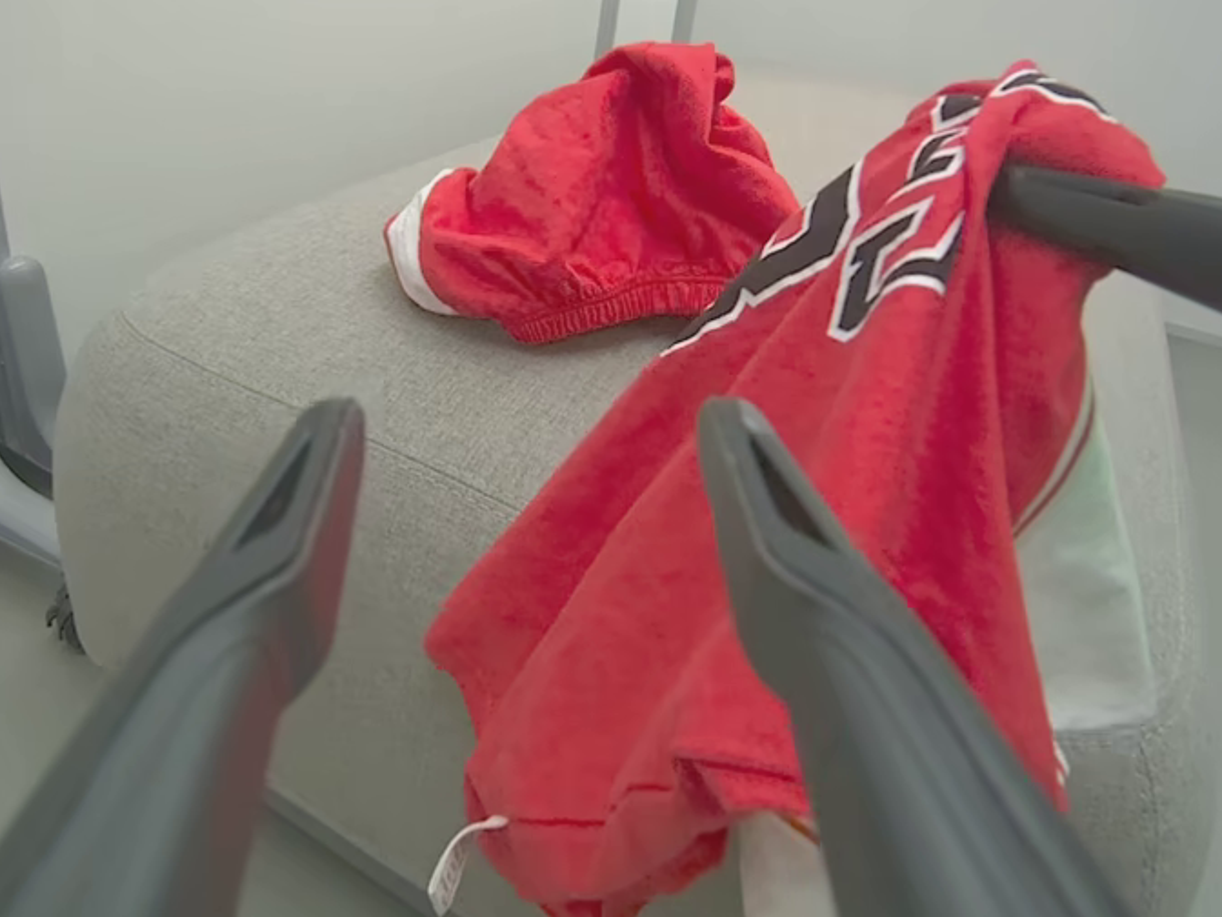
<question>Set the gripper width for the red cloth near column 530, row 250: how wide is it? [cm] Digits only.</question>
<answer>11.3</answer>
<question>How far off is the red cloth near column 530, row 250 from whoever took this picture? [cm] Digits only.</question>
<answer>38.6</answer>
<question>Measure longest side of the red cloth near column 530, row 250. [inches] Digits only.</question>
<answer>6.9</answer>
